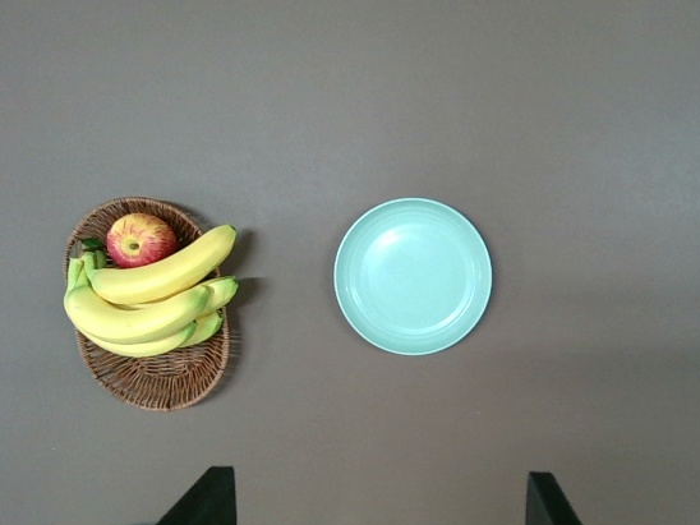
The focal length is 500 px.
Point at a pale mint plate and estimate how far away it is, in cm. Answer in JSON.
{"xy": [413, 262], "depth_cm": 64.0}
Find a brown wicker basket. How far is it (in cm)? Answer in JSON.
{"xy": [169, 382], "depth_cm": 67.6}
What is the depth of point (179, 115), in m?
0.625
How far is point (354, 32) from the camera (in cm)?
60.0
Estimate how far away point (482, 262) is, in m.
0.623
